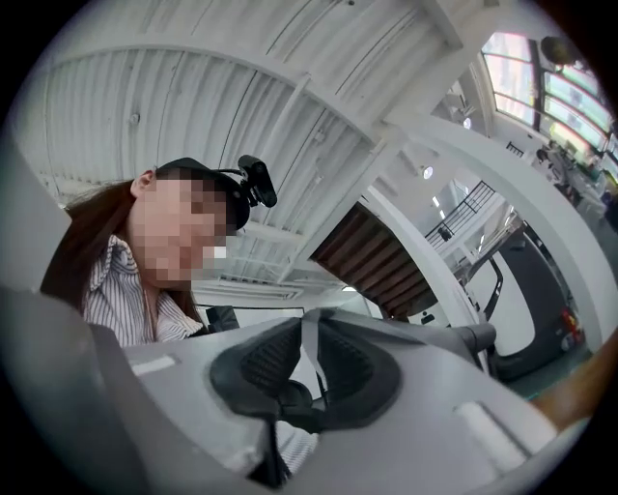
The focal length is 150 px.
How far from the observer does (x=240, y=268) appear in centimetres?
261.2

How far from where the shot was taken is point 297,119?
1146 mm

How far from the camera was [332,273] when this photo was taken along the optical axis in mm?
2659

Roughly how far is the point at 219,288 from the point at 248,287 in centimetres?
55.5

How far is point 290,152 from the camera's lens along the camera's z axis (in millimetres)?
1388

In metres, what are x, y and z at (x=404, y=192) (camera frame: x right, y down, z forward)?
(3.726, -2.168, 5.014)

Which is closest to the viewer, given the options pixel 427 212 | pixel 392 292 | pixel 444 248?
pixel 392 292

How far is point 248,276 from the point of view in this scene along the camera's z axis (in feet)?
9.32

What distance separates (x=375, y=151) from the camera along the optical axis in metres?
1.30

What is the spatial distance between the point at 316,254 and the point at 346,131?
6.154 ft

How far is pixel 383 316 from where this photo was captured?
9.070 ft

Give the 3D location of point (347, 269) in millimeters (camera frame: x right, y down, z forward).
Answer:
(670, 395, 2584)

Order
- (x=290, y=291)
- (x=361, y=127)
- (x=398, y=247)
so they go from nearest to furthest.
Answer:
(x=361, y=127)
(x=398, y=247)
(x=290, y=291)

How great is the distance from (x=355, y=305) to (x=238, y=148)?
394.3cm

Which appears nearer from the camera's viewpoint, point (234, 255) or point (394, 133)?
point (394, 133)

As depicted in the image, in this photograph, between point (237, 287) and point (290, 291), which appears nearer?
point (237, 287)

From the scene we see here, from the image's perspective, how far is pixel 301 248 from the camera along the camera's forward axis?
7.338ft

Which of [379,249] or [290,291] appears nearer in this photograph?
[379,249]

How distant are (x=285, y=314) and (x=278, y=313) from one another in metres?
0.07

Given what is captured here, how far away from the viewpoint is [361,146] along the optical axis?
1.45 metres

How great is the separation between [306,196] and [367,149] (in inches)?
36.94

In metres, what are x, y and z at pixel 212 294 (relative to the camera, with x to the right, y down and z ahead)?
(-1.930, 0.931, 2.511)

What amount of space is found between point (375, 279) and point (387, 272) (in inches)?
11.02
